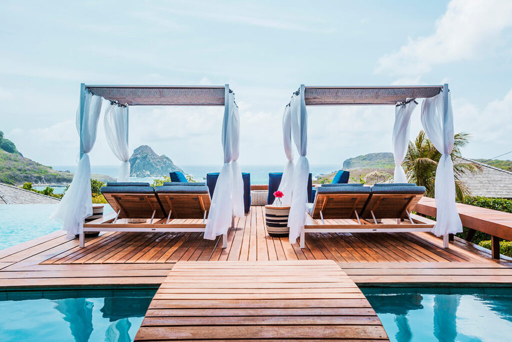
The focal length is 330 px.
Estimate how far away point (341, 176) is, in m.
5.96
